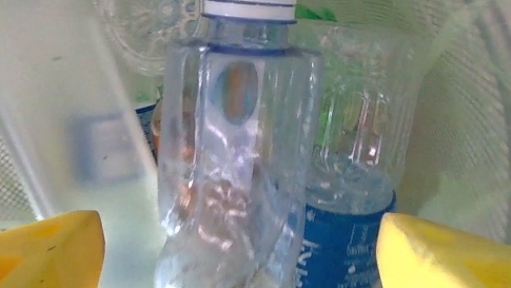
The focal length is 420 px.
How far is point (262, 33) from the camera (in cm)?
13.4
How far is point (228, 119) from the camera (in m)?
0.133
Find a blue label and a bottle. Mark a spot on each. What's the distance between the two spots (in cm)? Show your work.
Blue label: at (336, 269), depth ≈ 17.5 cm
Bottle: at (240, 104), depth ≈ 13.2 cm
Difference in the image plane ≈ 8.3 cm
Depth difference = 17.5 - 13.2 = 4.3 cm
Total distance = √(difference in the image plane² + depth difference²) = √(8.3² + 4.3²) = 9.3 cm
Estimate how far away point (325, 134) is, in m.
0.169
